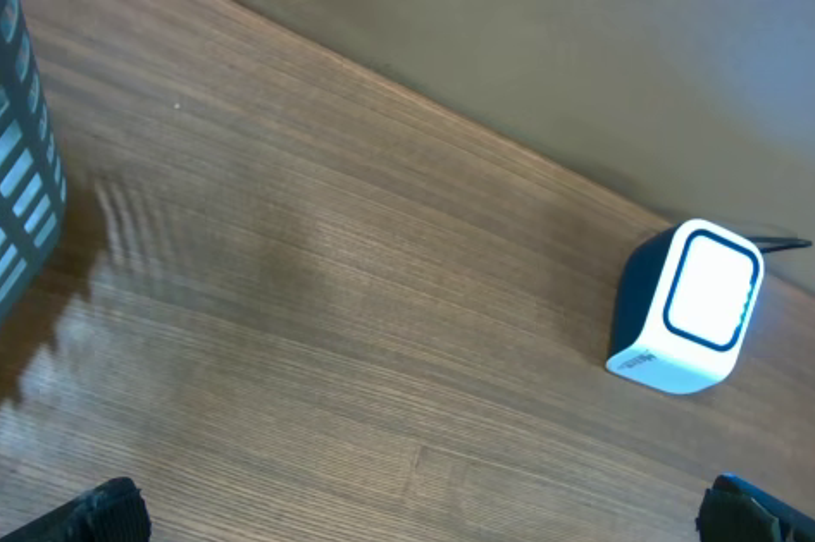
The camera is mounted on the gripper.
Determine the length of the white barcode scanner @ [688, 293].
14.2 centimetres
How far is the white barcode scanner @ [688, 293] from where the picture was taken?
42.5 centimetres
